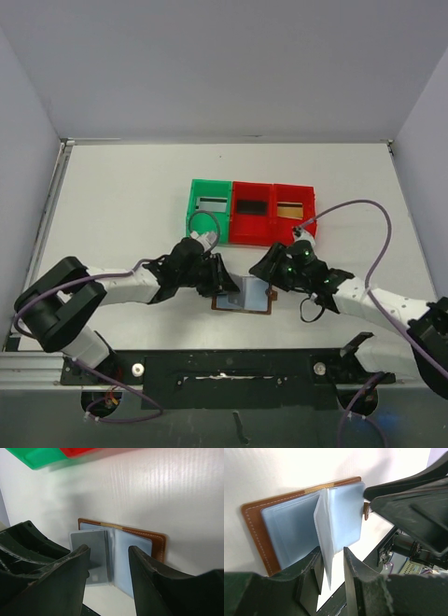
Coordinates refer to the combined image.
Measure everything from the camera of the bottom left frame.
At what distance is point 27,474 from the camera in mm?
353

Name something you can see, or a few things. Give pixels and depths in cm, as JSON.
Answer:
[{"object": "card holder", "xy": [157, 541], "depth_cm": 16.1}, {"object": "grey credit card", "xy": [92, 541], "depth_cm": 20.4}, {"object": "green bin", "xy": [38, 457], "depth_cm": 21.4}]

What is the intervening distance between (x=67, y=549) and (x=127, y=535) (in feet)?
0.33

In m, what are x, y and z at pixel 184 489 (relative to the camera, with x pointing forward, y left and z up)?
(0.132, -0.071, 0.040)

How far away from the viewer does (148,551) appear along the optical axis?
16.9 centimetres

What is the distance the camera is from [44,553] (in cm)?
21.1

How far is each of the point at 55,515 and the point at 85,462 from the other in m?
0.14

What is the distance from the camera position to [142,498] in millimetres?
162

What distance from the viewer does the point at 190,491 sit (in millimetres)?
130

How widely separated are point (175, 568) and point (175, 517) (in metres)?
0.06

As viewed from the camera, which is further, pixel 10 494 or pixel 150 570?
pixel 10 494

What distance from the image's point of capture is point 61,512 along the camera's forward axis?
0.940 ft

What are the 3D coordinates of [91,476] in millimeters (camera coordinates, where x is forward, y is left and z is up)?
(209, 30, 82)

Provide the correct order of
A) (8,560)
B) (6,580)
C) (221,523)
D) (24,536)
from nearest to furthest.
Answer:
(6,580) < (221,523) < (8,560) < (24,536)

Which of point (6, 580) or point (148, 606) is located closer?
point (6, 580)

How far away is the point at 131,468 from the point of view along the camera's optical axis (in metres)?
0.16

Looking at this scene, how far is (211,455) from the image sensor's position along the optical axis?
0.11 m

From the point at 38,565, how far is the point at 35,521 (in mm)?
254
